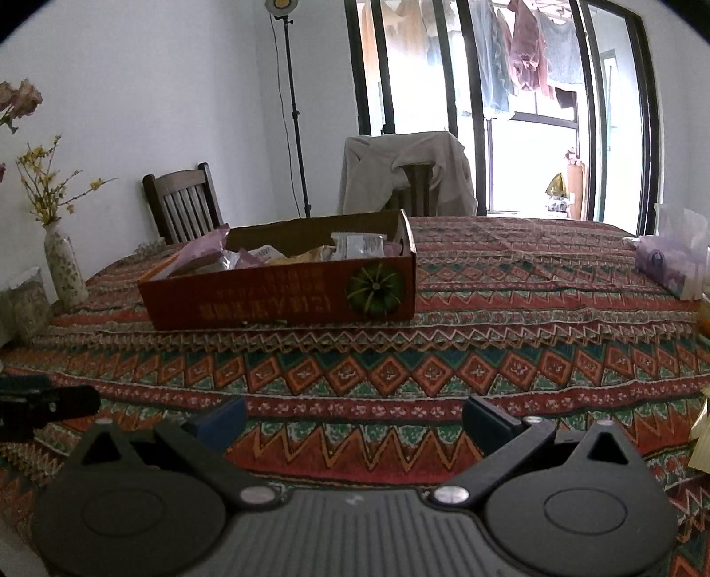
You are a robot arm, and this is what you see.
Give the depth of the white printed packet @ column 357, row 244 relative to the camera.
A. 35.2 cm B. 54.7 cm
A. 35.2 cm
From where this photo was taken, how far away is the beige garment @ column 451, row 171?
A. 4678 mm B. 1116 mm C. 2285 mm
B. 1116 mm
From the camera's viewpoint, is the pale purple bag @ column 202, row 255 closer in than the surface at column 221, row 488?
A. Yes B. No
B. No
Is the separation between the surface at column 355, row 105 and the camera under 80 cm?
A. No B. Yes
A. No
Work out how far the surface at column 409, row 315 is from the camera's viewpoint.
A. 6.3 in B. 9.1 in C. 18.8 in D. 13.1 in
D. 13.1 in
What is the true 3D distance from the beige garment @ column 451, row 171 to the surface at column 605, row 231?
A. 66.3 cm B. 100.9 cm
A. 66.3 cm
